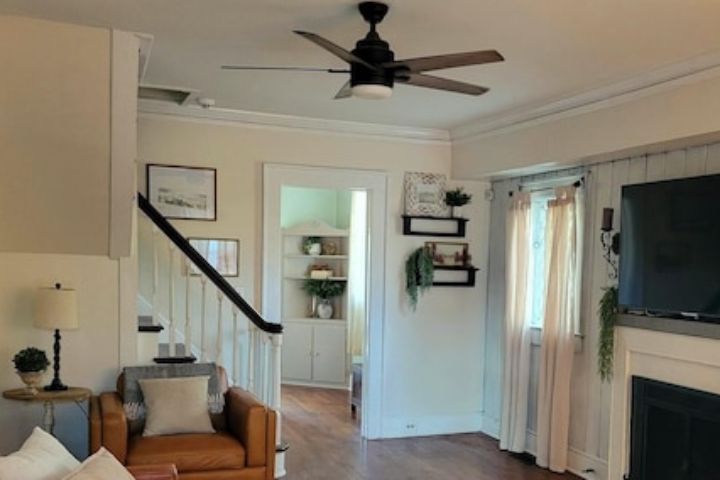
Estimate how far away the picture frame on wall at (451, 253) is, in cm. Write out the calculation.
Opposite edges: (424, 244), (468, 246)
Actual span ≈ 38.4 cm
Span in pixels = √((468 - 424)² + (246 - 244)²) = 44 px
Focal length ≈ 760 px
Distance = focal length × actual span / span in pixels = 760 × 38.4 / 44 = 663.3 cm
